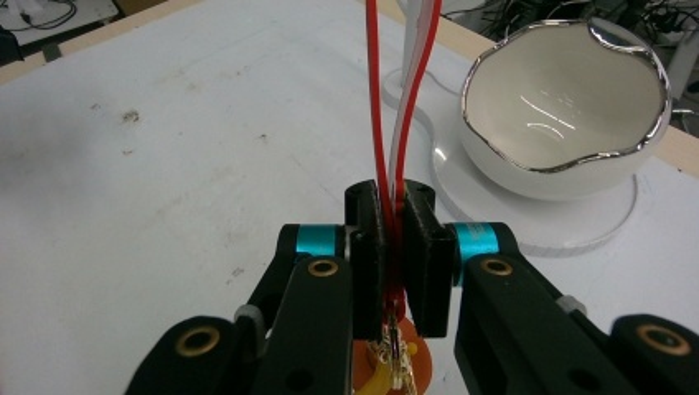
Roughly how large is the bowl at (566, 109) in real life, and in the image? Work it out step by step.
Physical span ≈ 13.0 cm
Opposite edges: (559, 22), (570, 198)
Apparent span = √((570 - 559)² + (198 - 22)²) = 176 px
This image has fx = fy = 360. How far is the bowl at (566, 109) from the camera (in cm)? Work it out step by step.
Distance from the camera = focal length · physical span / apparent span = 360 · 13.0 / 176 = 26.6 cm
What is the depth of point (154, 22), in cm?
50.3
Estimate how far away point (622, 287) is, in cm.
25.5
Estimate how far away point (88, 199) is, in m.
0.32
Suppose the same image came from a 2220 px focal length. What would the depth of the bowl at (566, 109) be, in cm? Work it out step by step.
Distance from the camera = focal length · physical span / apparent span = 2220 · 13.0 / 176 = 164.0 cm
